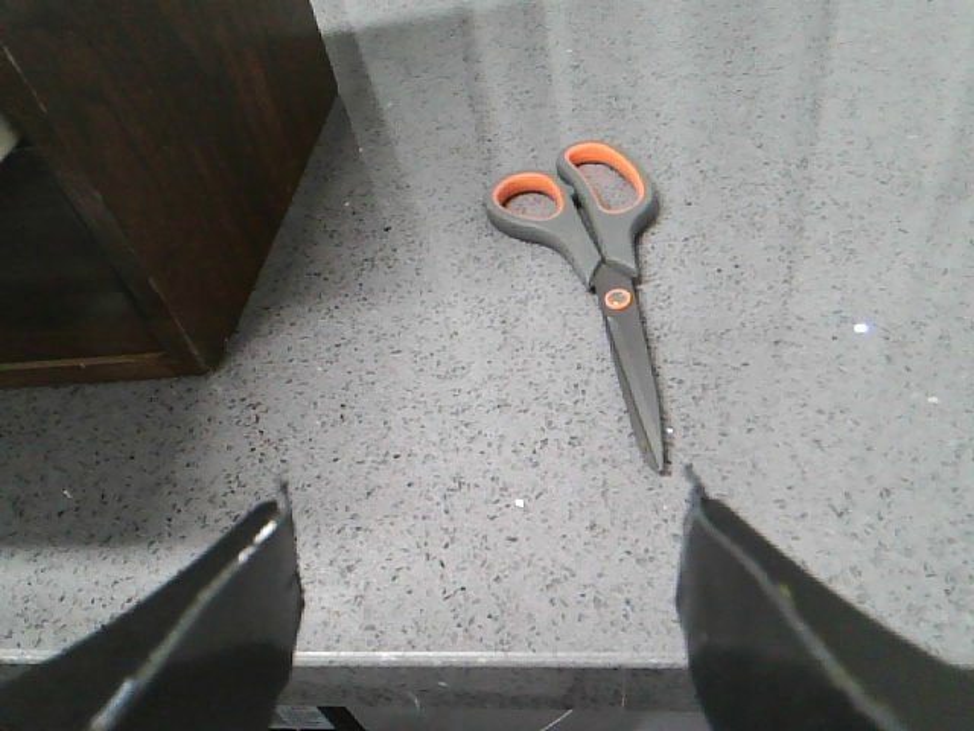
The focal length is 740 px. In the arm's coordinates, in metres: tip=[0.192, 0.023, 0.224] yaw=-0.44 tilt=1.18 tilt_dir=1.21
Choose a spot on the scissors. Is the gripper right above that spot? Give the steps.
Scissors: pixel (600, 255)
Spot straight below the gripper: below the picture
Error right in the picture: about 0.032 m
Error up in the picture: about 0.204 m
Picture right, in the arm's axes = (cos(yaw), sin(yaw)) = (cos(-0.44), sin(-0.44)) = (0.905, -0.426)
Picture up, in the arm's axes = (-sin(yaw), cos(yaw)) = (0.426, 0.905)
Move = error right * picture right + error up * picture up = 0.032 * (0.905, -0.426) + 0.204 * (0.426, 0.905) = (0.116, 0.171) m
Goal = tip + move = (0.192, 0.023) + (0.116, 0.171) = (0.308, 0.194) m
Length of the move = sqrt(0.116^2 + 0.171^2) = 0.207 m
Lined up (within 0.02 m)? 0.207 >= 0.02, so no
